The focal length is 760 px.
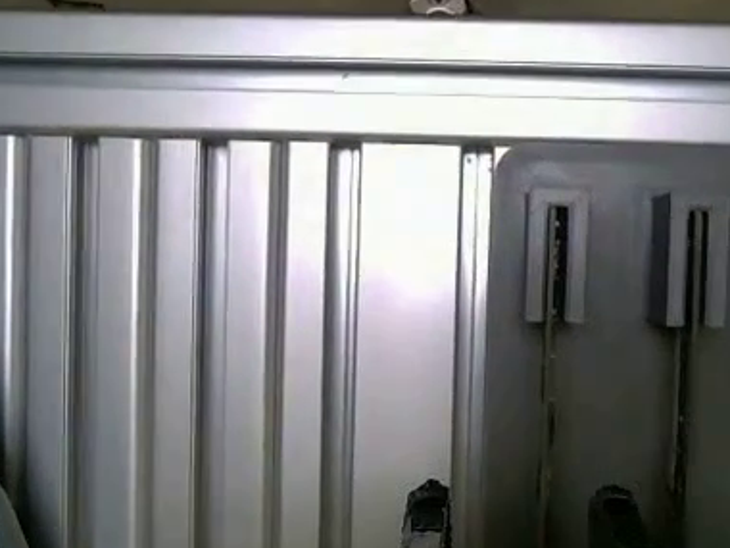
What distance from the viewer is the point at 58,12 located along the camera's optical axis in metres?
0.241

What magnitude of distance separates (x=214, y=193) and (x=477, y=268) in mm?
83

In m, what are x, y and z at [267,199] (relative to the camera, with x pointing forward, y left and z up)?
(0.233, 0.029, 0.022)

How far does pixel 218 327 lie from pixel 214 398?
22 mm

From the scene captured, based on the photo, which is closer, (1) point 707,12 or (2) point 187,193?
(2) point 187,193

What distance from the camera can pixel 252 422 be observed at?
234 mm

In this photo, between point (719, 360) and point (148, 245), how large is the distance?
17.2 cm

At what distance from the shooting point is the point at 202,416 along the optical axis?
0.237 metres

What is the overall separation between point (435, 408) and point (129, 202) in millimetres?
111

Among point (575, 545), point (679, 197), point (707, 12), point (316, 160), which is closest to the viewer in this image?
point (679, 197)

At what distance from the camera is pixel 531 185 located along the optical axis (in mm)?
212

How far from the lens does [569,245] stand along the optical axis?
7.45 inches

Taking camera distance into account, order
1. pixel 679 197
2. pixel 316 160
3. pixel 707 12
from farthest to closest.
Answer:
pixel 707 12
pixel 316 160
pixel 679 197

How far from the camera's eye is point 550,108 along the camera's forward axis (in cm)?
21.9

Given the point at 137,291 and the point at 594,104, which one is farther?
the point at 137,291

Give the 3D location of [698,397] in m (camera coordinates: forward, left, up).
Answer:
(0.204, -0.094, -0.035)

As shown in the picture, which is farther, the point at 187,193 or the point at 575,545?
the point at 187,193

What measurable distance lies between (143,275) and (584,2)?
3.221ft

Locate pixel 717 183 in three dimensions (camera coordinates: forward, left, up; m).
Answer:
(0.205, -0.100, 0.026)

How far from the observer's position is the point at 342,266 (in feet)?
0.760

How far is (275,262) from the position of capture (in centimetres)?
23.4

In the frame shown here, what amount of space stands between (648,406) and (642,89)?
93mm

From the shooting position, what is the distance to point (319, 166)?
231 millimetres
